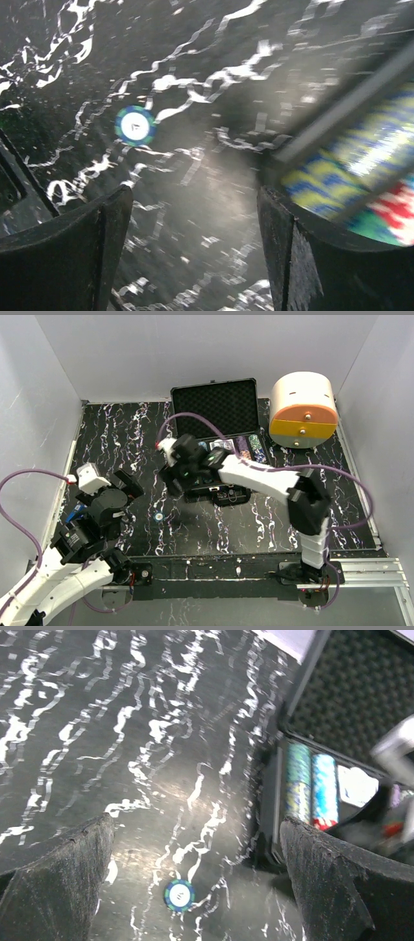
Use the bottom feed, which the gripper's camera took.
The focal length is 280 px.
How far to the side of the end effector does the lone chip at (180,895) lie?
2.4 cm left to line up with the lone chip at (180,895).
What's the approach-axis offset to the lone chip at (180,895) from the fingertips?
4.2 cm along the approach axis.
